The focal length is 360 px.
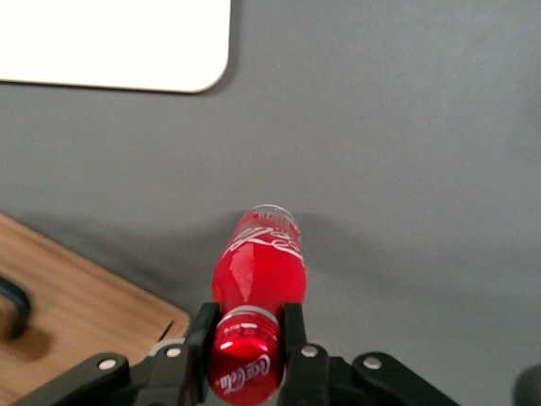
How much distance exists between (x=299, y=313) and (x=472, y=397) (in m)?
0.363

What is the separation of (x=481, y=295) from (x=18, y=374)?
0.396 m

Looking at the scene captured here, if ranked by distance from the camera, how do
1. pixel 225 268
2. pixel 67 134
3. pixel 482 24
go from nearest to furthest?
pixel 225 268, pixel 482 24, pixel 67 134

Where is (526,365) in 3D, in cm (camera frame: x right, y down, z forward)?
(26.6, 16.9, 37.7)

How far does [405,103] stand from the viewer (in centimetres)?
33.1

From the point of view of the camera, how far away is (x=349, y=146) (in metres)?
0.341

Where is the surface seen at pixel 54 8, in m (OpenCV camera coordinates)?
(-0.197, -0.178, 0.325)

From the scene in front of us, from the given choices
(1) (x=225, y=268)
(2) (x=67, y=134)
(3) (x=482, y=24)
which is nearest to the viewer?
(1) (x=225, y=268)

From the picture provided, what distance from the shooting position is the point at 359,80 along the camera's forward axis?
12.95 inches

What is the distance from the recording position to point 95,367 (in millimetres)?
104

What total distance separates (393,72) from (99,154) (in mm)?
289

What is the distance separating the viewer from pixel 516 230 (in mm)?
350

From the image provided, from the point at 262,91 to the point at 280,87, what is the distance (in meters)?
0.017

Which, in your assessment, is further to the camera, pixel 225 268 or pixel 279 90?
pixel 279 90

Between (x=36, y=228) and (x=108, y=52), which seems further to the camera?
(x=36, y=228)

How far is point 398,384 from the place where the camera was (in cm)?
9.2

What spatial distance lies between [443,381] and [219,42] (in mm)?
411

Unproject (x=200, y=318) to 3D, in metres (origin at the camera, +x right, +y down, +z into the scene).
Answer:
(-0.026, 0.043, 0.136)

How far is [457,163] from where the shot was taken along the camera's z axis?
1.115 ft

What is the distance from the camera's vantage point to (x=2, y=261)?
30.5 cm

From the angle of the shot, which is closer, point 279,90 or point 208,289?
point 279,90

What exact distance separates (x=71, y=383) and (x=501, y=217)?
37.5cm

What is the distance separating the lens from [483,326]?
1.217 ft
